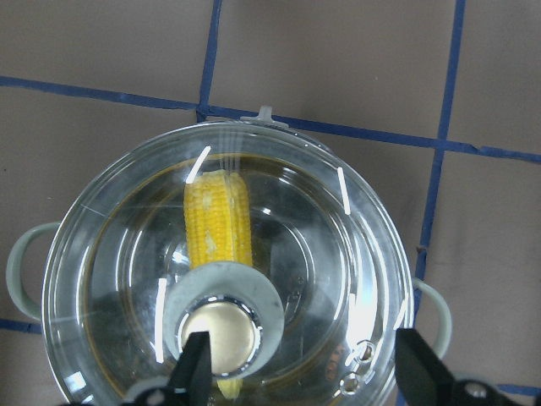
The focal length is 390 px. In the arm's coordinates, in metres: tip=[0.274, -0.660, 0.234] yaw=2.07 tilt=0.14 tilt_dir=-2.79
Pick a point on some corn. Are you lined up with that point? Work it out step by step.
Corn: at (217, 224)
Going straight down, the gripper lands at: (282, 278)
Error right in the image ≈ -0.050 m
Error up in the image ≈ 0.049 m
Image right, in the arm's axes = (cos(yaw), sin(yaw)) = (cos(2.07), sin(2.07)) = (-0.479, 0.878)
Image up, in the arm's axes = (-sin(yaw), cos(yaw)) = (-0.878, -0.479)
Move = error right × image right + error up × image up = -0.050 × (-0.479, 0.878) + 0.049 × (-0.878, -0.479) = (-0.019, -0.067) m
New position = tip + move = (0.274, -0.660) + (-0.019, -0.067) = (0.255, -0.727) m
Distance to move = √((-0.019)² + (-0.067)²) = 0.070 m
Lined up (within 0.02 m)? 0.070 ≥ 0.02, so no
